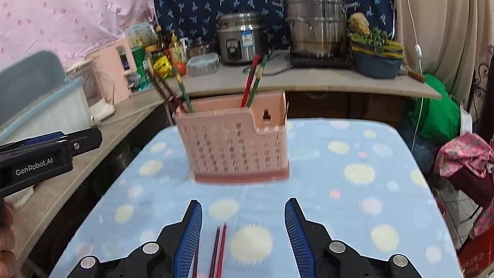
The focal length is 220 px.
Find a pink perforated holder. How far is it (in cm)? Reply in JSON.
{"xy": [233, 144], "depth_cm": 36.4}
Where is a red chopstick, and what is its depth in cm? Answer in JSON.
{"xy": [244, 100], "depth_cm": 37.6}
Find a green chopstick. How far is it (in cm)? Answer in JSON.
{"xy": [260, 73], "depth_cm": 35.9}
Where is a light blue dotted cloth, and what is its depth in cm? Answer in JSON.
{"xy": [355, 179], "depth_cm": 36.4}
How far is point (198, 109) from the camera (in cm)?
39.9
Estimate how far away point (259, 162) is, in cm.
38.3
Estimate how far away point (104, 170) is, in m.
0.682
